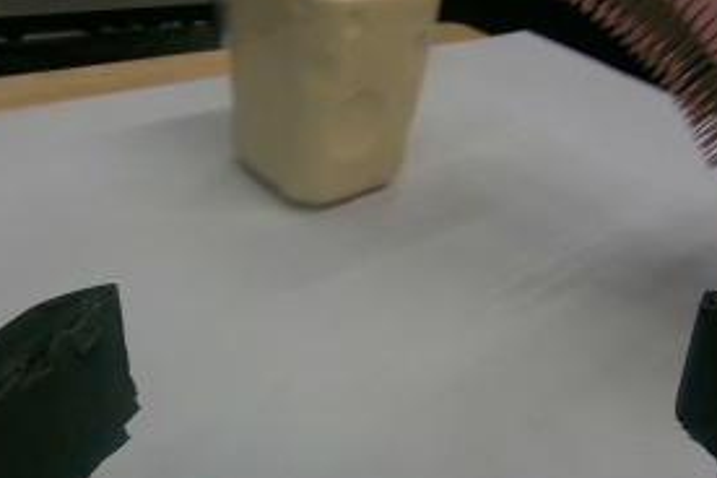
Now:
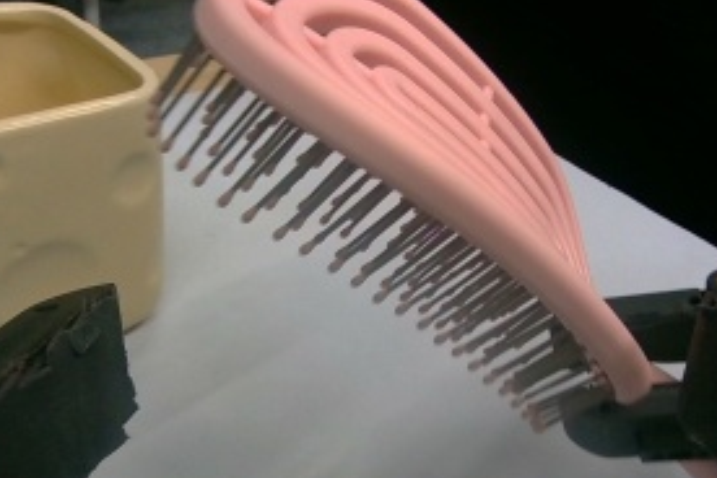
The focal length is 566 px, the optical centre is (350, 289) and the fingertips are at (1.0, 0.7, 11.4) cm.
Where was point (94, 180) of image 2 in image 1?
[399, 47]
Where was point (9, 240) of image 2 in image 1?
[349, 79]
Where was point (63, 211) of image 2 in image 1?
[379, 66]
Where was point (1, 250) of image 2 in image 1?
[343, 87]
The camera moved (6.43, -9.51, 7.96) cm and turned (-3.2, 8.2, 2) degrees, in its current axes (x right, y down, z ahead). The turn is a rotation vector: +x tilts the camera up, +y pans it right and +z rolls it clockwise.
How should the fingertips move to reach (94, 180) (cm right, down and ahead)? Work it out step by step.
Same point in image 1: (399, 47)
Lens distortion: small
Without the rotation = (399, 47) rotated by (3.2, -8.2, -2) degrees = (309, 9)
Disparity in x = 309 − 94 = 215 px
Pixels from centre = 309 − 350 = -41 px
Depth = (focal length × move right − pixels from centre × move ahead) ÷ disparity = (566 × 6.43 − (-41) × 7.96) ÷ 215 = (3639.38 − (-326.36)) ÷ 215 = 3965.74 ÷ 215 = 18.4 cm
Right of the camera = (x − centre x) × depth ÷ focal length = (94 − 350) × 18.4 ÷ 566 = -8.3 cm
Down from the camera = (y − centre y) × depth ÷ focal length = (180 − 289) × 18.4 ÷ 566 = -3.5 cm
Offset = (right, down, depth) − fingertips = (-8.3, -3.5, 18.4) − (1.0, 0.7, 11.4) = (-9.3, -4.2, 7.0) cm
Between the fingers? no
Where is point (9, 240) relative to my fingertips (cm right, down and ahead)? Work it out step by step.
Same point in image 1: (349, 79)
Lens distortion: small
Without the rotation = (349, 79) rotated by (3.2, -8.2, -2) degrees = (258, 41)
Disparity in x = 258 − 9 = 249 px
Pixels from centre = 258 − 350 = -92 px
Depth = (focal length × move right − pixels from centre × move ahead) ÷ disparity = (566 × 6.43 − (-92) × 7.96) ÷ 249 = (3639.38 − (-732.32)) ÷ 249 = 4371.7 ÷ 249 = 17.6 cm
Right of the camera = (x − centre x) × depth ÷ focal length = (9 − 350) × 17.6 ÷ 566 = -10.6 cm
Down from the camera = (y − centre y) × depth ÷ focal length = (240 − 289) × 17.6 ÷ 566 = -1.5 cm
Offset = (right, down, depth) − fingertips = (-10.6, -1.5, 17.6) − (1.0, 0.7, 11.4) = (-11.6, -2.2, 6.2) cm
Between the fingers? no
